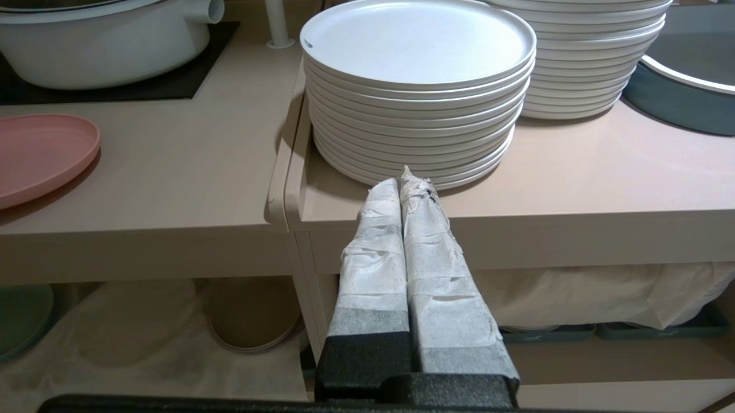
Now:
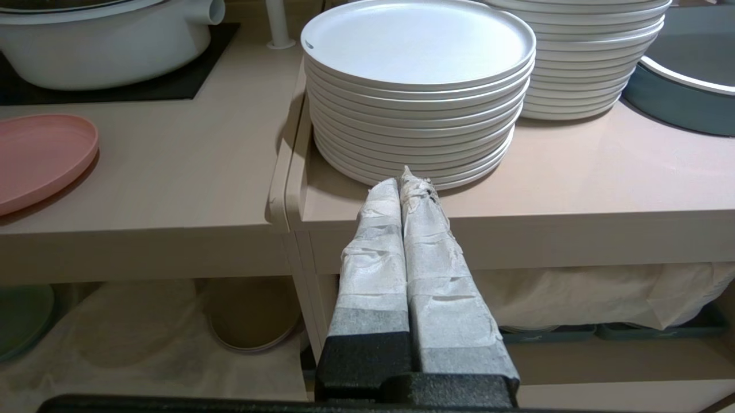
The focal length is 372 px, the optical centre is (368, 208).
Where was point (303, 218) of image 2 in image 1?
[302, 218]
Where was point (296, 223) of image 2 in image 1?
[295, 223]
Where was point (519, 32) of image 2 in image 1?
[520, 31]
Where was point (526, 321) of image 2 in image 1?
[526, 321]
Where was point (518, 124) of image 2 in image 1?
[518, 123]
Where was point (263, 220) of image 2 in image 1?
[262, 220]
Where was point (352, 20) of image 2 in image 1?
[352, 19]
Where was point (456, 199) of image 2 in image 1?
[456, 199]
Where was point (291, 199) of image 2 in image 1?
[291, 199]
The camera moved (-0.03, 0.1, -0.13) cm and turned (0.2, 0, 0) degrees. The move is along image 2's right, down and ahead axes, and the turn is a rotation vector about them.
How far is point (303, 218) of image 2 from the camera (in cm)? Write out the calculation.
In image 1: (302, 218)
Lens distortion: small
With the camera's turn undone = (302, 218) rotated by (-0.2, 0, 0) degrees = (302, 219)
Disparity in x = 302 - 303 = -1 px, too small to triangulate
Depth by eye: about 36.8 cm
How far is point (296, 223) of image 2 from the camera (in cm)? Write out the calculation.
In image 1: (295, 223)
Lens distortion: small
With the camera's turn undone = (295, 223) rotated by (-0.2, 0, 0) degrees = (295, 224)
Disparity in x = 295 - 296 = -1 px, too small to triangulate
Depth by eye: about 36.6 cm
